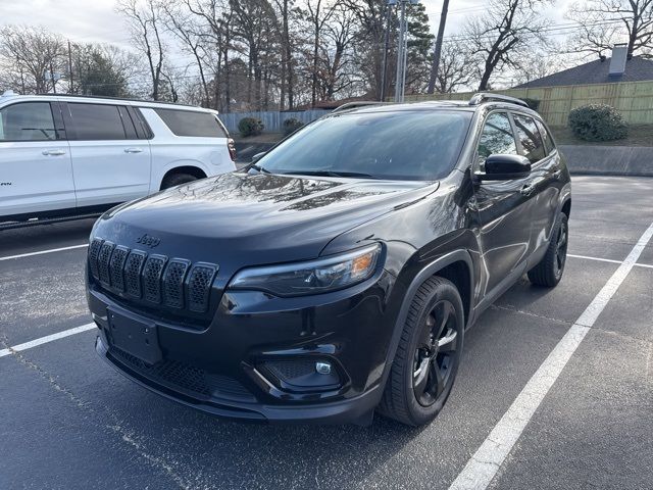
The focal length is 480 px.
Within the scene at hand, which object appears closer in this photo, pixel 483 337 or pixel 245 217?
pixel 245 217

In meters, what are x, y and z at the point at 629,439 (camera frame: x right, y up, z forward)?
(1.58, -1.01, 2.50)

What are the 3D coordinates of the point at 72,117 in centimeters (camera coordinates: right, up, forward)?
(-349, 175, 660)

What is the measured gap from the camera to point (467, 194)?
2.84m

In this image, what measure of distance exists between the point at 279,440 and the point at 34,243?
5936mm

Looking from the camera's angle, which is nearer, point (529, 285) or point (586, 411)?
point (586, 411)

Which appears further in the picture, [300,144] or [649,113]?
[649,113]

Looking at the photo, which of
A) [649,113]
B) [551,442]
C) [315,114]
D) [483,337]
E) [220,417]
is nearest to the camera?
[220,417]

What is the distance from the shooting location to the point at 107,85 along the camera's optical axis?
174ft

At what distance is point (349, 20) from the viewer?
145 ft

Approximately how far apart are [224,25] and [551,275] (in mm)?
47241

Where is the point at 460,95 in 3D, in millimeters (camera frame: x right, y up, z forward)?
(8010, 8924, 28594)

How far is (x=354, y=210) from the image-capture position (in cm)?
225

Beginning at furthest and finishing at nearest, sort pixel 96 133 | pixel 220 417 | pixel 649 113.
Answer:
pixel 649 113, pixel 96 133, pixel 220 417

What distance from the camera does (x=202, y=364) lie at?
204cm

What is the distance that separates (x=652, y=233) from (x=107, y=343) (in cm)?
809

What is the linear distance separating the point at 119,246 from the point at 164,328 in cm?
52

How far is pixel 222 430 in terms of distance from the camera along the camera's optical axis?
2584 mm

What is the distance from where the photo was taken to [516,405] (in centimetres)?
281

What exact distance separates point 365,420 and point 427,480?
40cm

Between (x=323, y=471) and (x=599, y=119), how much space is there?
82.0 feet

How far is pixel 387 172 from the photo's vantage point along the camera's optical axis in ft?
9.98

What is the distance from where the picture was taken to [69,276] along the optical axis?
5.30 meters
